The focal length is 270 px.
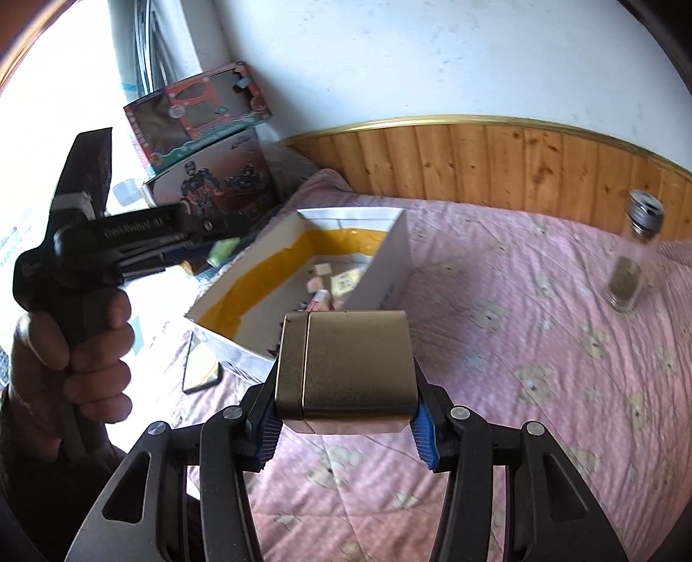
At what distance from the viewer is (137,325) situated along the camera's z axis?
0.612 m

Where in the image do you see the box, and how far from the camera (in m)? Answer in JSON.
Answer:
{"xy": [389, 260], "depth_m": 0.358}

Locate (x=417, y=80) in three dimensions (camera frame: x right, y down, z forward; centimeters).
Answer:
(16.9, -50.2, 46.2)

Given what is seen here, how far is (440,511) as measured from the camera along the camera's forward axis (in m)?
0.180

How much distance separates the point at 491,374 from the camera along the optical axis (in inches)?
10.95

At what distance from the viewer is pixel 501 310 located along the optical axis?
0.343m

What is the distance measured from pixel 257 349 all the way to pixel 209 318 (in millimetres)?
95

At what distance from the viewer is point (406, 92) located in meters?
0.502

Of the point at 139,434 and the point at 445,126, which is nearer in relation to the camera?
the point at 139,434

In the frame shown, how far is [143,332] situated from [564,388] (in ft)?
2.897

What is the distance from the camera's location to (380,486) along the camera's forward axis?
0.218m

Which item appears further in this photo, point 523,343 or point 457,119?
point 457,119

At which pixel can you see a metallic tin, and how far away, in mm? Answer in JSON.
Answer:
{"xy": [346, 372], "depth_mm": 90}

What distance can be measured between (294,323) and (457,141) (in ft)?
2.047

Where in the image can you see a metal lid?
[646, 211]

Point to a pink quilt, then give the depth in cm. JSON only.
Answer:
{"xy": [519, 346], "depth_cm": 29.1}

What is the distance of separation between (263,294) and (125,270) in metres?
0.300

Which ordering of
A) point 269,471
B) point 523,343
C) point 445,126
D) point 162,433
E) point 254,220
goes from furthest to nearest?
point 254,220, point 445,126, point 523,343, point 269,471, point 162,433

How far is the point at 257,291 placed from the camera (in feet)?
1.475

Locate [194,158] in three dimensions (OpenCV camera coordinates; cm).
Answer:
(-44.6, -39.9, 62.0)

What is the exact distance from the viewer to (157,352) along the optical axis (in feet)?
1.581
